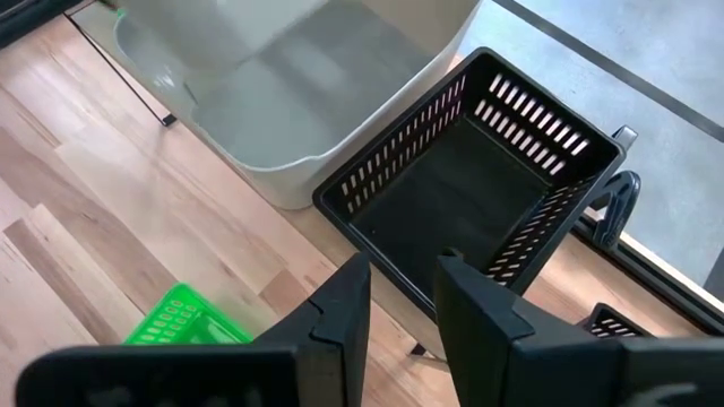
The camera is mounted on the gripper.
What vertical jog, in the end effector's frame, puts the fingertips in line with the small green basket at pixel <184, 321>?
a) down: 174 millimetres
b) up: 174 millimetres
a) down: 174 millimetres
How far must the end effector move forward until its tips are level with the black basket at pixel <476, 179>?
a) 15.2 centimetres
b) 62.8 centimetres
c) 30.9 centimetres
a) 15.2 centimetres
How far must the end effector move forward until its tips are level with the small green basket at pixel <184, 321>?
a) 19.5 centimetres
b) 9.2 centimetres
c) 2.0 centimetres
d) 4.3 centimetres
a) 19.5 centimetres
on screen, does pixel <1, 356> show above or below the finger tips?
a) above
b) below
b) below
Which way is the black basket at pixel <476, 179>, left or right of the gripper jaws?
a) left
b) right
b) right
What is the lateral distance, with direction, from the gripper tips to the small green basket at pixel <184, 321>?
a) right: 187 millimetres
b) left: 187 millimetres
b) left: 187 millimetres
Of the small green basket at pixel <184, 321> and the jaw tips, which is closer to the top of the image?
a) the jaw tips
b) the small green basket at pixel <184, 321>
a) the jaw tips
